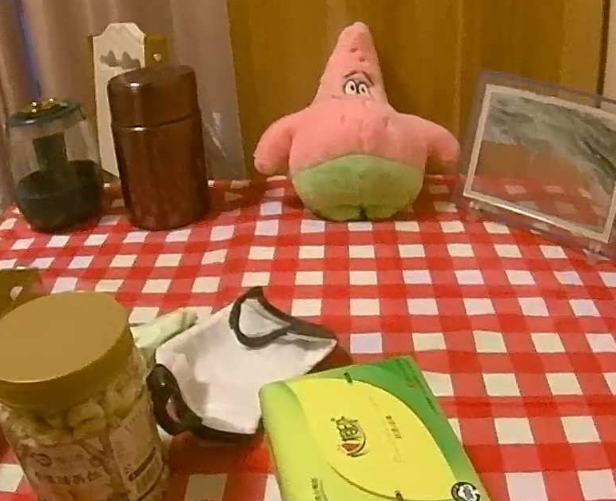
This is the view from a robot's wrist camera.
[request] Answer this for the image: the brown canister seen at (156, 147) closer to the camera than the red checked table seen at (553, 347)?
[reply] No.
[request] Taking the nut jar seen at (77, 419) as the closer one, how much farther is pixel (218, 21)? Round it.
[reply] 128 cm.
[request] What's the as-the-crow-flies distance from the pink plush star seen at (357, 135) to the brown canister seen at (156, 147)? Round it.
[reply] Just about 24 cm.
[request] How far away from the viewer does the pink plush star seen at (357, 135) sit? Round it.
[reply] That's 68 cm.
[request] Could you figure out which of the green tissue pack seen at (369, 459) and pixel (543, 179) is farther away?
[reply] Pixel (543, 179) lies farther out.
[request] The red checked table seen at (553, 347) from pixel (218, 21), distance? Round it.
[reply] About 139 cm apart.
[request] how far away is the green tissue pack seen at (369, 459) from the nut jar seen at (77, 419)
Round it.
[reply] My estimate is 16 cm.
